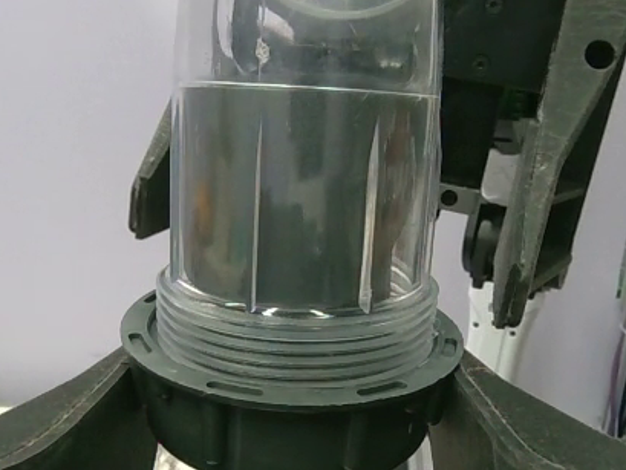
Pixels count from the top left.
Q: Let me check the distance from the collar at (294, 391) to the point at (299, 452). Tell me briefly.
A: Approximately 0.011 m.
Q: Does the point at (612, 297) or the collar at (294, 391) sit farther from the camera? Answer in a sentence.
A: The point at (612, 297) is the farther one.
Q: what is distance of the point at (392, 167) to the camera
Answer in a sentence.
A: The camera is 0.098 m from the point at (392, 167).
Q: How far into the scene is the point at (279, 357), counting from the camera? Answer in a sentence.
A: It's about 0.095 m away.
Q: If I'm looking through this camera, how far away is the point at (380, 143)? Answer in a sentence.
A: I'd say 0.095 m.
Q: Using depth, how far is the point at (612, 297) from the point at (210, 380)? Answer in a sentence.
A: The distance is about 0.840 m.
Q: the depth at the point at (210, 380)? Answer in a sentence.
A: It's about 0.096 m away.
